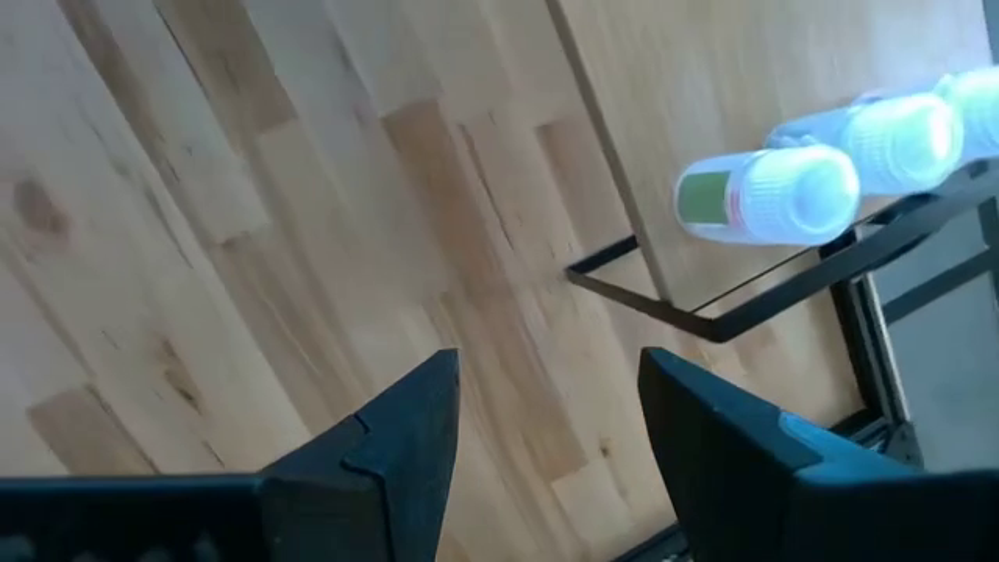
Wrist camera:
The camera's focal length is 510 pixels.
In the wrist image, what vertical offset does the bottle @ (775, 195) have from the end effector's pointing axis? Give it in inches.

1.0 inches up

Point the gripper at the white cap @ (903, 133): going by the camera picture, up or down?

up

How far to go forward till I'm level with the bottle @ (775, 195)? Give it in inches.

2.5 inches

find the forward offset of the white cap @ (903, 133) from the fingertips along the tool axis
Give it in inches.

3.0 inches

